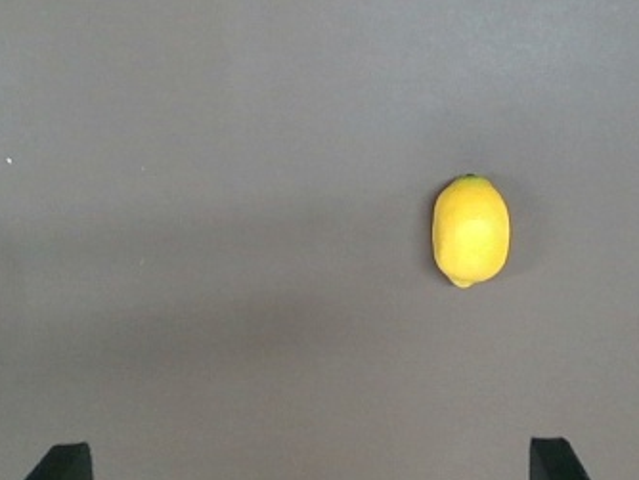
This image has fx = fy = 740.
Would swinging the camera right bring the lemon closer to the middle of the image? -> yes
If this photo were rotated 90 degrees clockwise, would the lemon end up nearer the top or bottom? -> bottom
